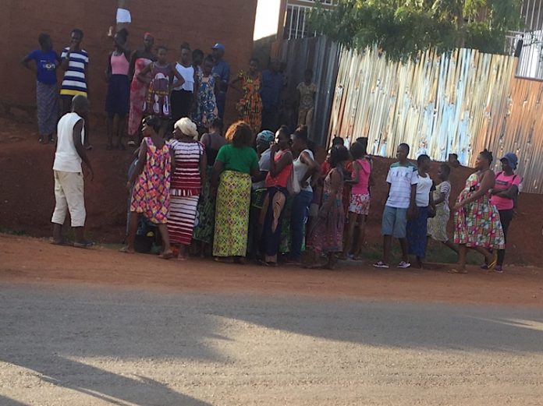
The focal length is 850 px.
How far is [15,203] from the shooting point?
12.9 metres

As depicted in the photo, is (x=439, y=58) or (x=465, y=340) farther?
(x=439, y=58)

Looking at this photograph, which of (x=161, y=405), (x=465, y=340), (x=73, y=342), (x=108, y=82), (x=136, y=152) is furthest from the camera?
(x=108, y=82)

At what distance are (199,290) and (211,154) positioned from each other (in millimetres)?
2903

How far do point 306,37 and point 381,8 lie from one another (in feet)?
5.27

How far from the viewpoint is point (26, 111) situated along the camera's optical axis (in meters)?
15.0

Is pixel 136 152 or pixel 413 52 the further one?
pixel 413 52

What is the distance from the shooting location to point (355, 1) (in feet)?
58.2

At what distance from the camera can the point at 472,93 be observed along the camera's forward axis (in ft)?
51.3

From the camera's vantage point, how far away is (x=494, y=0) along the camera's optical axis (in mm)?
17391

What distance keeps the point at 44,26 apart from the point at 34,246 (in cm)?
621

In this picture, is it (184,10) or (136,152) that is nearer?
(136,152)

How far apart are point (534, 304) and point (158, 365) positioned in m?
5.99

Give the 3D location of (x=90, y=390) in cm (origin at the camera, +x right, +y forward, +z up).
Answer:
(-109, 514, -113)

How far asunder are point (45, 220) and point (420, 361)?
25.2ft

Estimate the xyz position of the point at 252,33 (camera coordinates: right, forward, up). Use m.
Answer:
(-0.37, 16.36, 3.25)

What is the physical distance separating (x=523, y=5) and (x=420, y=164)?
9.79 metres

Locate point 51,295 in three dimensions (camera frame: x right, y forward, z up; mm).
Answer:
(-1895, 7363, -801)

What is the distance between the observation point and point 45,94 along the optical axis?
1383 cm

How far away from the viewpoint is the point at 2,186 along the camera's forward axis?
13.1 meters

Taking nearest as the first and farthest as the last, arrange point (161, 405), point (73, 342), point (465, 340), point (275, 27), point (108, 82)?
point (161, 405) < point (73, 342) < point (465, 340) < point (108, 82) < point (275, 27)

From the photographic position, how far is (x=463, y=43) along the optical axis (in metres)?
17.2

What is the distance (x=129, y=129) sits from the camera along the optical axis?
45.9 feet
